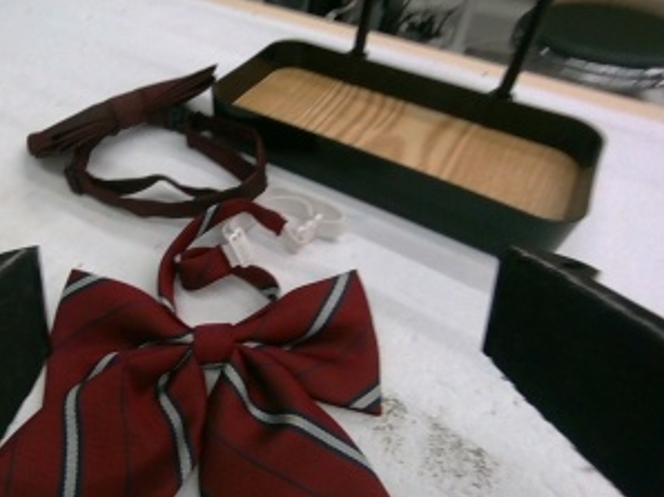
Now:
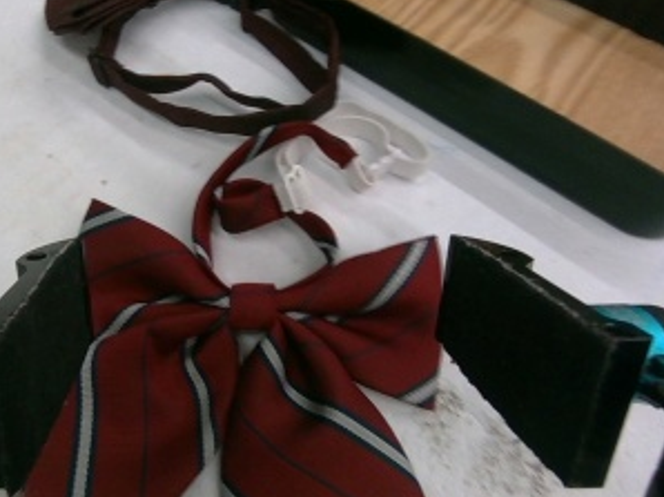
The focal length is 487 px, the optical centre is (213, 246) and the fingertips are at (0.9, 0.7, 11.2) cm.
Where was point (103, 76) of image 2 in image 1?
[77, 185]
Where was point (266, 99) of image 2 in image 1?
[210, 189]
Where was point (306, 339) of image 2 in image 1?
[261, 361]
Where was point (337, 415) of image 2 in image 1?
[297, 420]
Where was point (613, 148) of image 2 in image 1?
[486, 199]
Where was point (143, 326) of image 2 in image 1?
[119, 365]
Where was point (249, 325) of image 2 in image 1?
[212, 358]
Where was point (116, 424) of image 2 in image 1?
[100, 456]
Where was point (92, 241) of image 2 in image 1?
[71, 303]
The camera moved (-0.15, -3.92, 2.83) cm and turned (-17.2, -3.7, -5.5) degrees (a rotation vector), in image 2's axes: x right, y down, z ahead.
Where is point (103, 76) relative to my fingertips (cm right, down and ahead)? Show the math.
Same point in image 1: (77, 185)
Lens distortion: small
With the camera's turn undone = (77, 185) rotated by (17.2, 3.7, 5.5) degrees = (114, 15)
Disparity in y = 15 - 76 = -61 px
Pixels from centre = 15 - 246 = -231 px
Depth = (focal length * move down - pixels from centre * move ahead) / disparity = (487 * (-3.92) - (-231) * 2.83) / (-61) = (-1909.04 - (-653.73)) / (-61) = -1255.31 / (-61) = 20.6 cm
Right of the camera = (x - centre x) * depth / focal length = (103 - 213) * 20.6 / 487 = -4.7 cm
Down from the camera = (y - centre y) * depth / focal length = (76 - 246) * 20.6 / 487 = -7.2 cm
From the fingertips = (right, down, depth) - fingertips = (-4.7, -7.2, 20.6) - (0.9, 0.7, 11.2) = (-5.6, -7.9, 9.4) cm
Between the fingers? no
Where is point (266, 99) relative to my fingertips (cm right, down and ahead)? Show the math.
Same point in image 1: (210, 189)
Lens distortion: small
With the camera's turn undone = (210, 189) rotated by (17.2, 3.7, 5.5) degrees = (256, 32)
Disparity in y = 32 - 99 = -67 px
Pixels from centre = 32 - 246 = -214 px
Depth = (focal length * move down - pixels from centre * move ahead) / disparity = (487 * (-3.92) - (-214) * 2.83) / (-67) = (-1909.04 - (-605.62)) / (-67) = -1303.42 / (-67) = 19.5 cm
Right of the camera = (x - centre x) * depth / focal length = (266 - 213) * 19.5 / 487 = 2.1 cm
Down from the camera = (y - centre y) * depth / focal length = (99 - 246) * 19.5 / 487 = -5.9 cm
From the fingertips = (right, down, depth) - fingertips = (2.1, -5.9, 19.5) - (0.9, 0.7, 11.2) = (1.2, -6.6, 8.3) cm
Between the fingers? no
